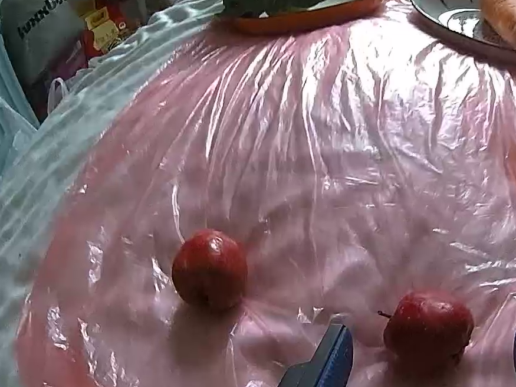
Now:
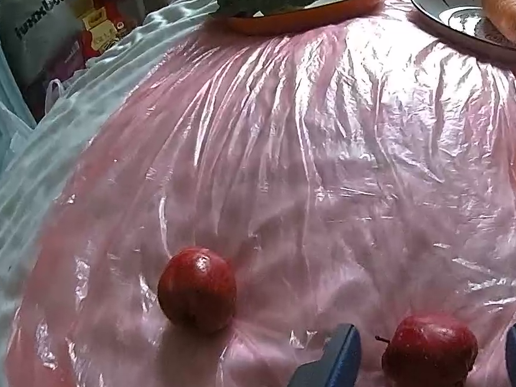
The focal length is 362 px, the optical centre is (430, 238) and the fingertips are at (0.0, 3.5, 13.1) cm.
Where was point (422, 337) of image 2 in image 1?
[421, 310]
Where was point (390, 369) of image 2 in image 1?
[392, 343]
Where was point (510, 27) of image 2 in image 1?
[506, 28]
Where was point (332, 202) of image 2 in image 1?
[338, 190]
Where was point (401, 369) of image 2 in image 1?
[403, 343]
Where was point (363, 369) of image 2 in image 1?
[364, 347]
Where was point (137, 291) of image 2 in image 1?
[149, 274]
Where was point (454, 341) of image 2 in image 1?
[451, 314]
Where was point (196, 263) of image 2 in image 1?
[209, 244]
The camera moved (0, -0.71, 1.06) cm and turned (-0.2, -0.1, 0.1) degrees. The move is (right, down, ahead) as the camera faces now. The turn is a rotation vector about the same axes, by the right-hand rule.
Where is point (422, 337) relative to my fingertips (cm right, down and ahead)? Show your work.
Match in image 1: (421, 310)
Lens distortion: too large to triangulate
Depth ≈ 11.4 cm
Right of the camera = (x - centre x) · depth / focal length = (422 - 430) · 11.4 / 362 = -0.3 cm
Down from the camera = (y - centre y) · depth / focal length = (337 - 238) · 11.4 / 362 = 3.1 cm
Offset = (right, down, depth) - fingertips = (-0.3, 3.1, 11.4) - (0.0, 3.5, 13.1) = (-0.3, -0.4, -1.7) cm
Is that point where the fingertips would close? yes
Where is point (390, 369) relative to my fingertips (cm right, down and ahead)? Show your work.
Match in image 1: (392, 343)
Lens distortion: too large to triangulate
Depth ≈ 11.4 cm
Right of the camera ≈ -1.3 cm
Down from the camera ≈ 4.3 cm
Offset = (right, down, depth) - fingertips = (-1.3, 4.3, 11.4) - (0.0, 3.5, 13.1) = (-1.3, 0.8, -1.7) cm
Is that point where the fingertips would close? yes
